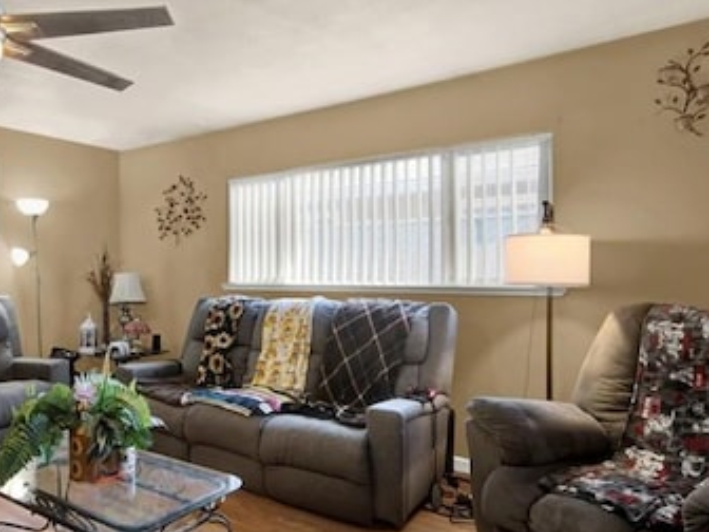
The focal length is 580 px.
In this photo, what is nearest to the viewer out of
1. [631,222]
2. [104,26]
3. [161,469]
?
[104,26]

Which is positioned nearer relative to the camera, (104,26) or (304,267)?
(104,26)

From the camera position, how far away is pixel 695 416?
2.52m

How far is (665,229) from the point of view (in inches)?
126

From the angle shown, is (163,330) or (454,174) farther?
(163,330)

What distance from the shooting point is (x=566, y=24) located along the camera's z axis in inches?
120

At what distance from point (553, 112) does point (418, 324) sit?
133 centimetres

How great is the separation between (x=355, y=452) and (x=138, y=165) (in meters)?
3.47

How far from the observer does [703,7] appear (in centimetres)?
299

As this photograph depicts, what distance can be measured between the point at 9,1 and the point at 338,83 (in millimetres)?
1946

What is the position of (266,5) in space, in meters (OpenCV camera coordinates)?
(-0.40, -1.13, 2.52)

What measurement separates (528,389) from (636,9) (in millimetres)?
1908

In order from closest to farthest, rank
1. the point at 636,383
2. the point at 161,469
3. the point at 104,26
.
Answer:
the point at 104,26, the point at 161,469, the point at 636,383

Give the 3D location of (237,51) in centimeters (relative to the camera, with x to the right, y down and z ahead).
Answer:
(-63, -112, 300)

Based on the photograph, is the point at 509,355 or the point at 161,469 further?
the point at 509,355

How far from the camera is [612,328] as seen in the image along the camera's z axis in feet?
9.62

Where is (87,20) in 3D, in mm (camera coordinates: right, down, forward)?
(-887, -818, 1796)

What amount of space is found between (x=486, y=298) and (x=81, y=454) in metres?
2.42

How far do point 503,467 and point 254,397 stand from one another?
137 centimetres

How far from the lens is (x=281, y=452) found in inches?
114

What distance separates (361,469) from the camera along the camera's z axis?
2741 millimetres

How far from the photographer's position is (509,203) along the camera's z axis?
3.57 metres

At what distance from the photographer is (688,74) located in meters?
3.15
